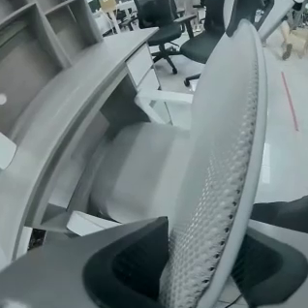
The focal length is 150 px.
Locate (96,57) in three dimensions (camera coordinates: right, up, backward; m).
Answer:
(-0.278, 0.423, -0.594)

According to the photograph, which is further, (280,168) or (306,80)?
(306,80)

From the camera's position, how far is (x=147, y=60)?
69.2 centimetres

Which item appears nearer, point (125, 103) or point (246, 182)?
point (246, 182)

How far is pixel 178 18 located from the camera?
0.923 m

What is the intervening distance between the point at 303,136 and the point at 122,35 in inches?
57.72

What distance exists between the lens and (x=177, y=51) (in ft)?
5.573

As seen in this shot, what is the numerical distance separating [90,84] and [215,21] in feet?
4.096

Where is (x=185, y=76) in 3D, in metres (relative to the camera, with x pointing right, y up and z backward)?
(0.321, 0.885, -1.503)

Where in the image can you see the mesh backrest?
(223, 145)

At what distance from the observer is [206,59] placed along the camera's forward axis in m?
0.885

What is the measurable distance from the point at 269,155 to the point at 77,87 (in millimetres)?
1167

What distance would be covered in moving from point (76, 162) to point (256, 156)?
95.5 centimetres

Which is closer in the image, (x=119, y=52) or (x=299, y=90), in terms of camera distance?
(x=119, y=52)

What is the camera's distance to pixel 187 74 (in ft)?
4.965

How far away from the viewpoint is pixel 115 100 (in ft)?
2.591

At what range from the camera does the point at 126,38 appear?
636mm

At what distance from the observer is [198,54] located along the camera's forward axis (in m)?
0.911
